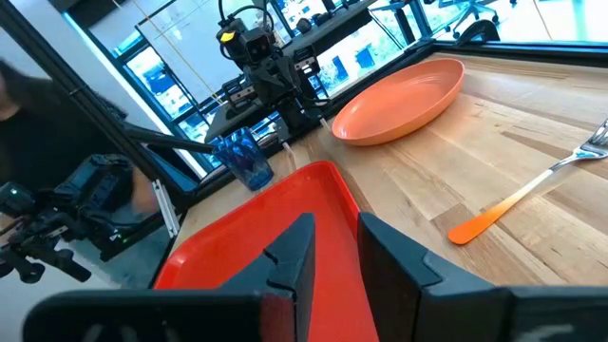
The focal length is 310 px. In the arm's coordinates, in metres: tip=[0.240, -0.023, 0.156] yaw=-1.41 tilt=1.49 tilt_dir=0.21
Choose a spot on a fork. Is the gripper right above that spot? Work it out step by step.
Fork: pixel (592, 150)
Where the gripper would land: below the image
Error right in the image: about 0.196 m
Error up in the image: about 0.174 m
Image right, in the arm's axes = (cos(yaw), sin(yaw)) = (cos(-1.41), sin(-1.41)) = (0.160, -0.987)
Image up, in the arm's axes = (-sin(yaw), cos(yaw)) = (0.987, 0.160)
Move = error right * image right + error up * image up = 0.196 * (0.160, -0.987) + 0.174 * (0.987, 0.160) = (0.203, -0.166) m
New position = tip + move = (0.240, -0.023) + (0.203, -0.166) = (0.443, -0.189) m
Distance to move = sqrt(0.203^2 + (-0.166)^2) = 0.262 m
Lined up (within 0.02 m)? 0.262 >= 0.02, so no
